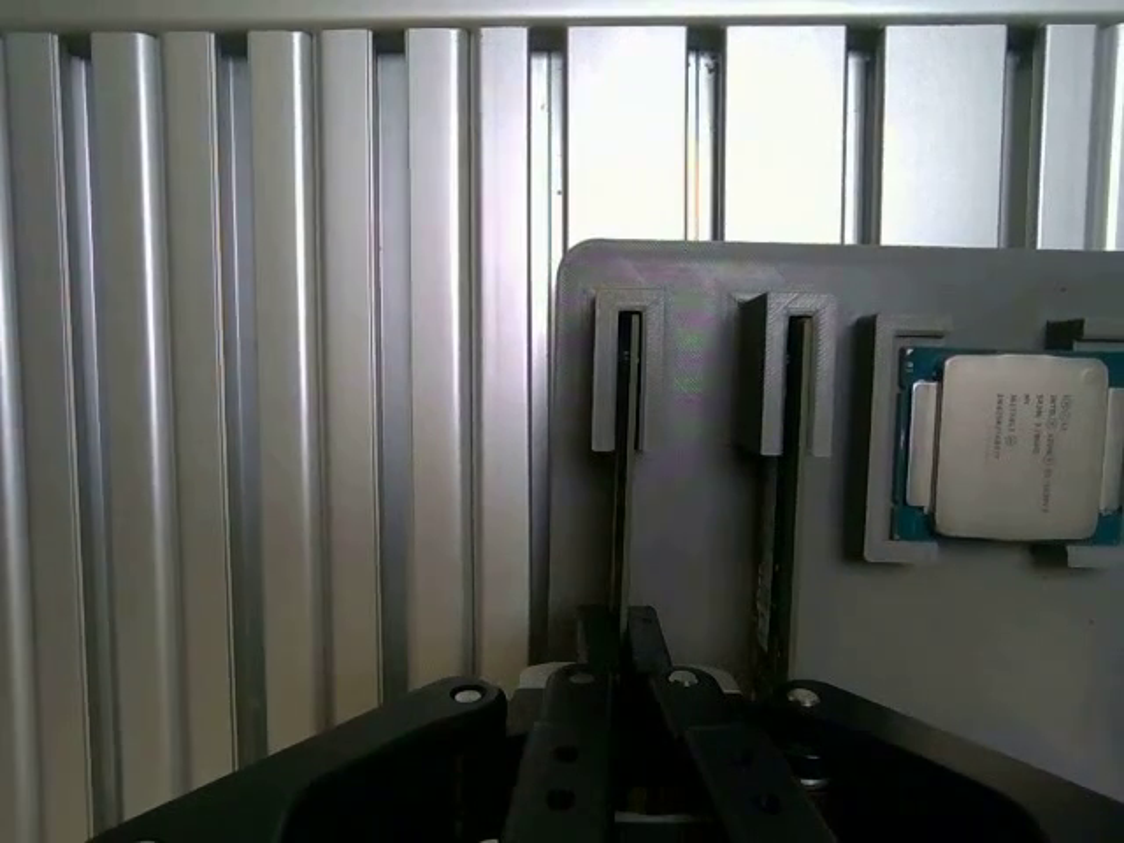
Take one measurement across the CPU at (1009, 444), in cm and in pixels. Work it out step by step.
True size ≈ 4.3 cm
Opposite edges: (1007, 542), (1011, 354)
Size in pixels = √((1011 − 1007)² + (542 − 354)²) = 188 px
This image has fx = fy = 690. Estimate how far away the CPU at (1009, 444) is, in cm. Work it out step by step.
Depth = focal length × true size ÷ size in pixels = 690 × 4.3 ÷ 188 = 15.8 cm
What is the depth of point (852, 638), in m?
0.172
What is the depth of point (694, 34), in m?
0.175
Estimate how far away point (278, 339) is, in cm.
17.8
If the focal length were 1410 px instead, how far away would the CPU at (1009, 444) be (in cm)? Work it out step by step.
Depth = focal length × true size ÷ size in pixels = 1410 × 4.3 ÷ 188 = 32.2 cm
